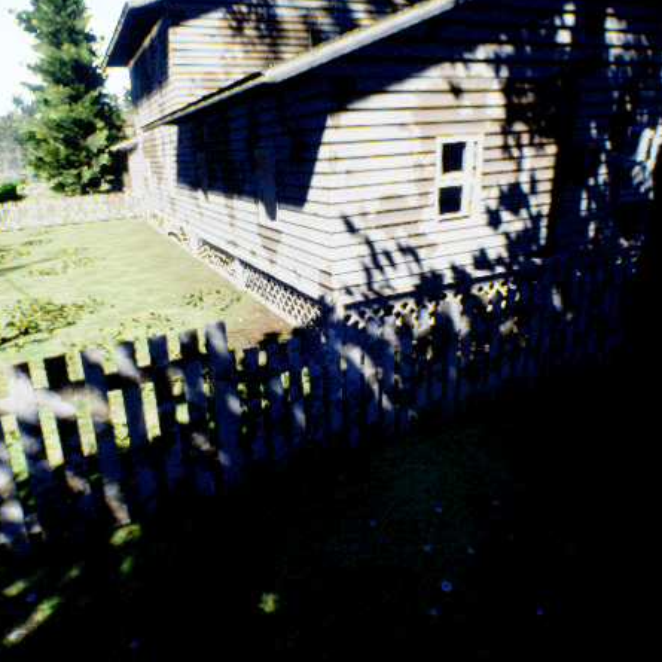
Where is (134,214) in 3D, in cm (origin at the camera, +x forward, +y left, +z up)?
(2976, 1309, 771)

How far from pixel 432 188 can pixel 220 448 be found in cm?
575

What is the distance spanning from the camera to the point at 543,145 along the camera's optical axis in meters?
9.30

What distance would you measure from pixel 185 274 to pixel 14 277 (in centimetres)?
599

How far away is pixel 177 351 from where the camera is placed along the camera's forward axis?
8813mm

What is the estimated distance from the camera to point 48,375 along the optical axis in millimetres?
3901

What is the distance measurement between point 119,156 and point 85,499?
1635 inches

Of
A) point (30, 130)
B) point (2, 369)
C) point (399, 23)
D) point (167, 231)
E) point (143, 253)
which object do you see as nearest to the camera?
point (399, 23)

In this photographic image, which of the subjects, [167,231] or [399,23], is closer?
[399,23]

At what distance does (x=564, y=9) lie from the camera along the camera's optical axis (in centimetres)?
855

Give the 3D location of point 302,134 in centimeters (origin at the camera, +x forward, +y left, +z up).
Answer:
(770, 48, 331)

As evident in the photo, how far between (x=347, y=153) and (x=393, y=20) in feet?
6.26

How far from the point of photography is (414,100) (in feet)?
24.9

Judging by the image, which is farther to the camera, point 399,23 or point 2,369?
point 2,369

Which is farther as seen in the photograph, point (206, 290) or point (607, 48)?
point (206, 290)

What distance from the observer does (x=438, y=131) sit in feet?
26.3

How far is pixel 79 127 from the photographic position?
36.8m

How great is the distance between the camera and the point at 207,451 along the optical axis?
16.2ft

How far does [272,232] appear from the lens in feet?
31.7

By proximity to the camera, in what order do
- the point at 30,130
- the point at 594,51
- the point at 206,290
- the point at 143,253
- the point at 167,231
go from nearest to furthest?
the point at 594,51, the point at 206,290, the point at 143,253, the point at 167,231, the point at 30,130

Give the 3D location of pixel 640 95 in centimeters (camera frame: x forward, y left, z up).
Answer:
(1023, -635, 491)

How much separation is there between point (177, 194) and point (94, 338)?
9146 millimetres

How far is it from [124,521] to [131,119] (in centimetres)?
7158
